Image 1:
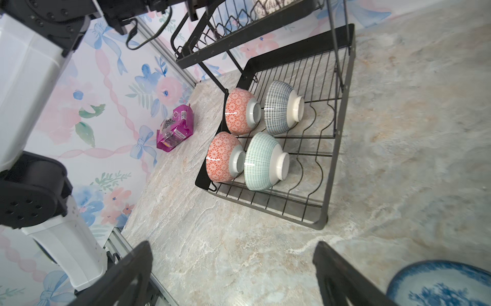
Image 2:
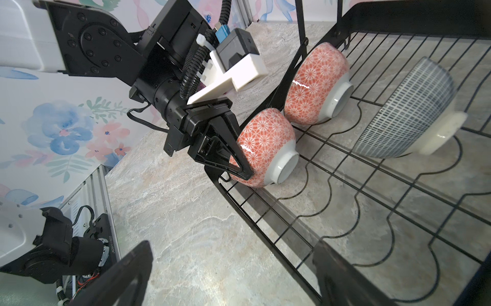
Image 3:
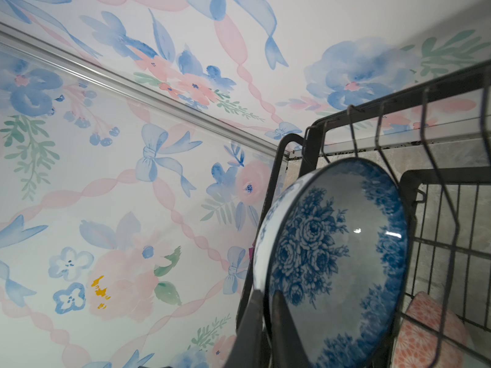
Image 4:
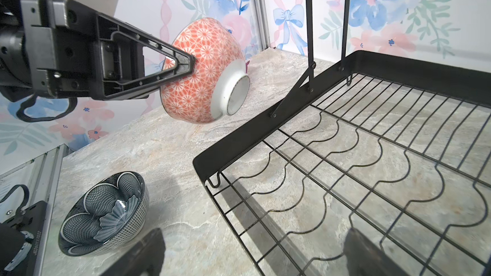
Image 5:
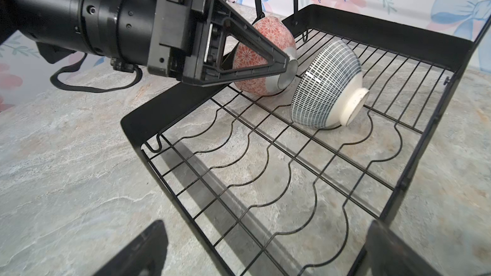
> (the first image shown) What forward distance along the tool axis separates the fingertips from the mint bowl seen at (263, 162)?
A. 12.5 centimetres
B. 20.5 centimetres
B
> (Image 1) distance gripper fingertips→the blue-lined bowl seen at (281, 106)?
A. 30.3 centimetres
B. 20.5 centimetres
A
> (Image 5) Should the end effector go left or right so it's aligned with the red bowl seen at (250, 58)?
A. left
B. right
A
